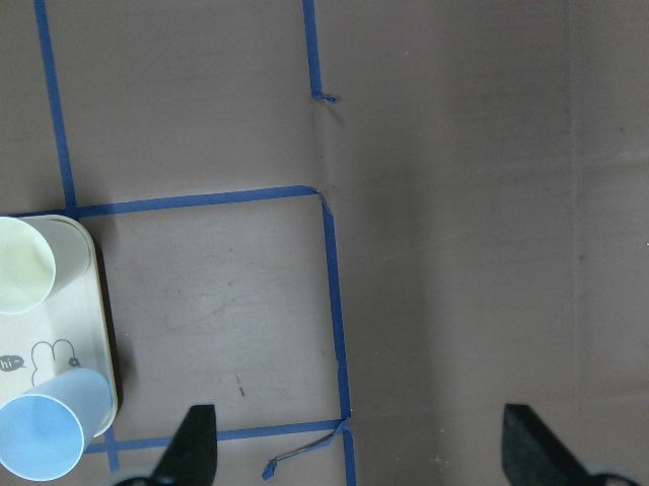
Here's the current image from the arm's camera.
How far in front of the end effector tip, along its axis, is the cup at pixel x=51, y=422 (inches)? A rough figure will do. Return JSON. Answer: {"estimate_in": 10}
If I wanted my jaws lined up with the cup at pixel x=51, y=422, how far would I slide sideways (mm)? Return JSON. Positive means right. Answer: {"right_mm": -275}
